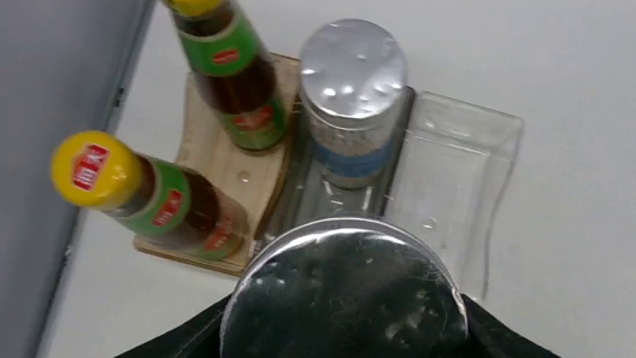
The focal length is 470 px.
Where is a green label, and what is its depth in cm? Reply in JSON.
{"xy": [223, 53], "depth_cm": 24.7}
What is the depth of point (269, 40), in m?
0.41
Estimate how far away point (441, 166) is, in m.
0.40
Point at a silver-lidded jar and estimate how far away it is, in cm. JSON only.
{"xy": [352, 59], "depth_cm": 24.6}
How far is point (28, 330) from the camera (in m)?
0.39
